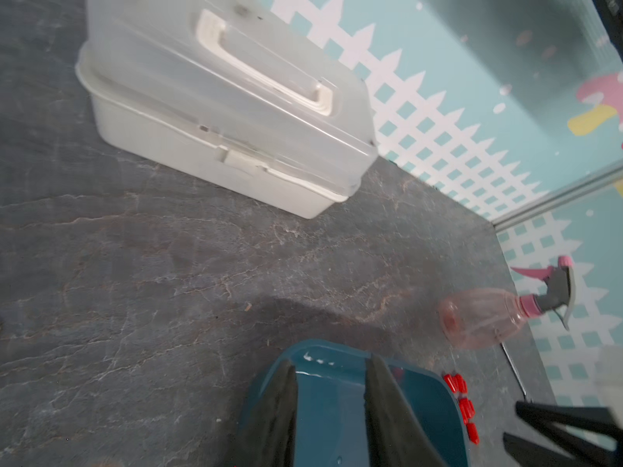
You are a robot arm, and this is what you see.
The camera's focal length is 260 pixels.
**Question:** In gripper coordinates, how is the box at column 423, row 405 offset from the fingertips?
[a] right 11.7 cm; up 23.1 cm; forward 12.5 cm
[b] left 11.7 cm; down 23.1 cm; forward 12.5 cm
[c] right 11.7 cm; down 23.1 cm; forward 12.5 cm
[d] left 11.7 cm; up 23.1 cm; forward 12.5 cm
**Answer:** c

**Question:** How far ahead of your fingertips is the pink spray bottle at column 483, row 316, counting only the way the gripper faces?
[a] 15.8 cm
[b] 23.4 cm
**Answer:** b

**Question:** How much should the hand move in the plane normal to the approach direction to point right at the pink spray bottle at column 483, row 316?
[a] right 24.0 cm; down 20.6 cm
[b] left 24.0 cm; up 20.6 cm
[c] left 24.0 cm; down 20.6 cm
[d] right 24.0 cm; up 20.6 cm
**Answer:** a

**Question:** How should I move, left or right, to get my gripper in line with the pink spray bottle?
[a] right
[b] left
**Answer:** a

